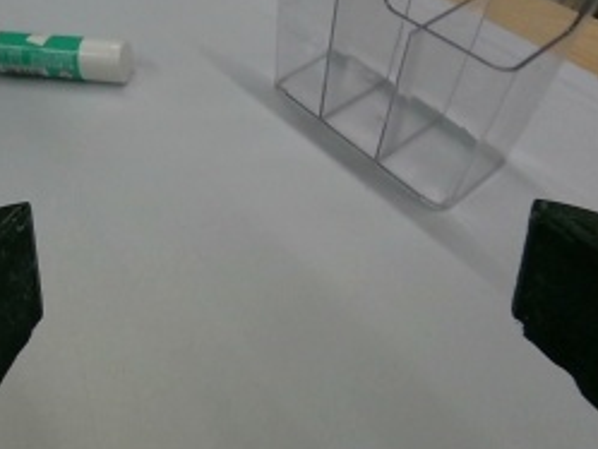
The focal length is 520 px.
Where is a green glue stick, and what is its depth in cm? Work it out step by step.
Pixel: (75, 58)
Edge pixels: (49, 75), (53, 35)
Span in pixels = √((53 - 49)² + (75 - 35)²) = 40 px
True span ≈ 2.4 cm
Depth = focal length · true span / span in pixels = 520 · 2.4 / 40 = 31.2 cm
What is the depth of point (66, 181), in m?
0.271
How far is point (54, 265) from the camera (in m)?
0.239
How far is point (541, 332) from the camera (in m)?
0.085
